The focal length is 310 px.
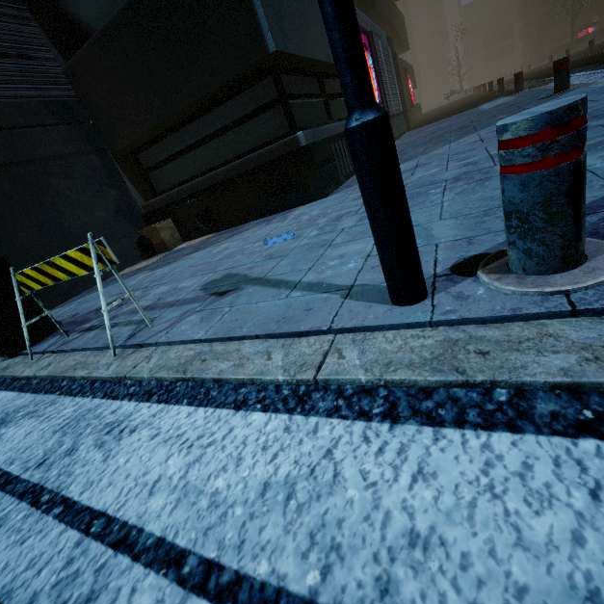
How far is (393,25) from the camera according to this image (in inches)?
662

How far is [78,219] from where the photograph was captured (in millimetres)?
5484

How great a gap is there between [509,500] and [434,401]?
317 millimetres

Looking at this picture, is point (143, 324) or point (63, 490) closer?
point (63, 490)

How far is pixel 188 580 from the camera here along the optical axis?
2.36 ft

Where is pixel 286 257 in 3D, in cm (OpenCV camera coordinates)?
(-13, -38, 263)

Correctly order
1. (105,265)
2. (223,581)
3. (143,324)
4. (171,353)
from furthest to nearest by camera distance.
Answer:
(143,324), (105,265), (171,353), (223,581)

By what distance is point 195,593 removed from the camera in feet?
2.26

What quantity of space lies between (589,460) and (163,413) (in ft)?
4.79

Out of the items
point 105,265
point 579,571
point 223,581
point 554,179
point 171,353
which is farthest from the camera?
point 105,265

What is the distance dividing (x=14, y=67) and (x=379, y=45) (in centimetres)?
970

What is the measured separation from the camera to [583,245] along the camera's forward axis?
3.52ft

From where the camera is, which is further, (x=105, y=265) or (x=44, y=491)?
(x=105, y=265)

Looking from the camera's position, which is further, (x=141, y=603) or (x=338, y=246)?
(x=338, y=246)

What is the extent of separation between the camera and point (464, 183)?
2.65 metres

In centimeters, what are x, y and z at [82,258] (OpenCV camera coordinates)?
(-153, -30, 215)

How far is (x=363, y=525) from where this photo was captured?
685mm

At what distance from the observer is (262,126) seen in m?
5.17

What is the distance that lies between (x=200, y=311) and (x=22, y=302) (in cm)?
229

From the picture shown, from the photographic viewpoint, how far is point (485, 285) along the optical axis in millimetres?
1222

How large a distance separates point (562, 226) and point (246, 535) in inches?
52.1

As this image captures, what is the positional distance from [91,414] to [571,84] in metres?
10.0

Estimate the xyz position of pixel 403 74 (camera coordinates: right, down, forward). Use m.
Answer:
(5.73, -12.87, 17.37)
